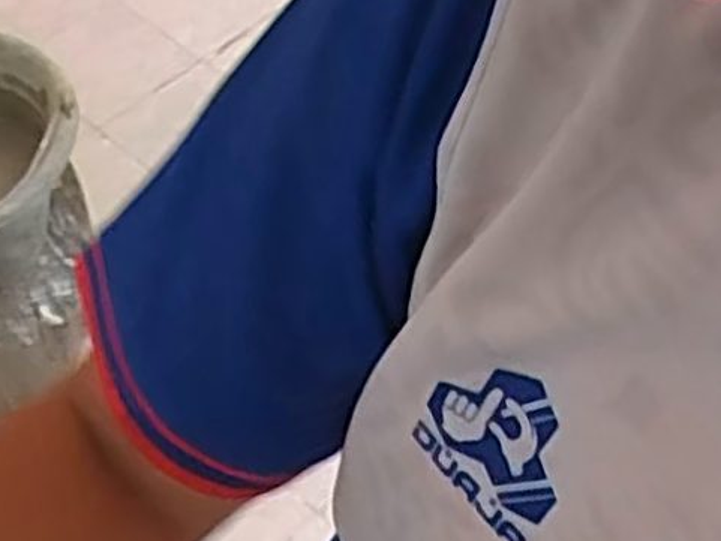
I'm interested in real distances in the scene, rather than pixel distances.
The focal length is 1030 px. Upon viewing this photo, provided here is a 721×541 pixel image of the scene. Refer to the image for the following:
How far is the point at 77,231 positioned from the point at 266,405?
70.7 cm

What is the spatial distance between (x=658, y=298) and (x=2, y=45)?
0.827 m

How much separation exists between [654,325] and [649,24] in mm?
62

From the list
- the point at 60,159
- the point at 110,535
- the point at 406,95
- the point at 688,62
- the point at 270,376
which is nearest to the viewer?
the point at 688,62

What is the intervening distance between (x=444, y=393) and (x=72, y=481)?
19.1cm

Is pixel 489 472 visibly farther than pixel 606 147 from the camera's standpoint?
Yes

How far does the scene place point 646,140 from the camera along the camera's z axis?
0.737 ft

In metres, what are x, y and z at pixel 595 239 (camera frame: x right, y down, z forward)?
(0.050, -0.007, 0.229)

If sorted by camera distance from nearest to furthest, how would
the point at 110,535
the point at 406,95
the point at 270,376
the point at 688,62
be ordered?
the point at 688,62, the point at 406,95, the point at 270,376, the point at 110,535

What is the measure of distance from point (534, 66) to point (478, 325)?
0.060 meters

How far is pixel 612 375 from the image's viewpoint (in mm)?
231

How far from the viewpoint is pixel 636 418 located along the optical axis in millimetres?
229

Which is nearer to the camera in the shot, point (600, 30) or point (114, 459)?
point (600, 30)

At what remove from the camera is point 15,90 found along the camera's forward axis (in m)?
0.930

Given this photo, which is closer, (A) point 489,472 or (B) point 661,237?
(B) point 661,237

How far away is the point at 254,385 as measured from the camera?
0.343 metres

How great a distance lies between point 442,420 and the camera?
26.3 cm

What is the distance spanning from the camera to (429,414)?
267mm

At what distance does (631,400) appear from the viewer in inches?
9.01

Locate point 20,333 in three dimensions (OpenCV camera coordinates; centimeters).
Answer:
(-31.2, 5.8, 91.5)

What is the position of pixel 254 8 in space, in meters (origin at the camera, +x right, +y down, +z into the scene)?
(-0.258, -0.633, 2.461)

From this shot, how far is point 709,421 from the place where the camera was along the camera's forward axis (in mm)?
219

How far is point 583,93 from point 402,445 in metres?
0.110
